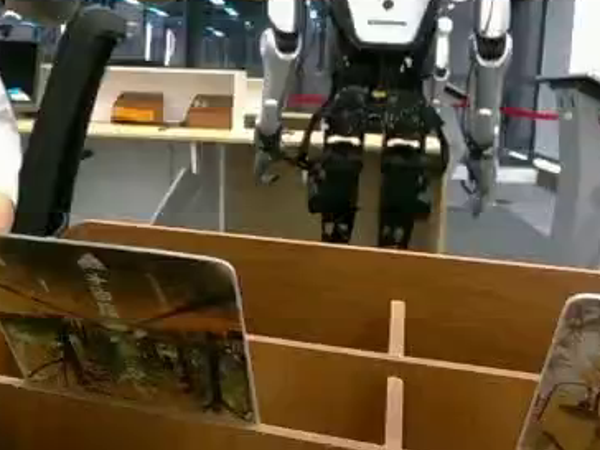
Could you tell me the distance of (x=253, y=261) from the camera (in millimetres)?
209

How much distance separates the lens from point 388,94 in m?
2.04

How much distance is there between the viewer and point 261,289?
0.692ft

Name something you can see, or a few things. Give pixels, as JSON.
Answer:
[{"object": "printed card", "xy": [119, 327]}]

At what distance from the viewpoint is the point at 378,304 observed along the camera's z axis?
206 millimetres
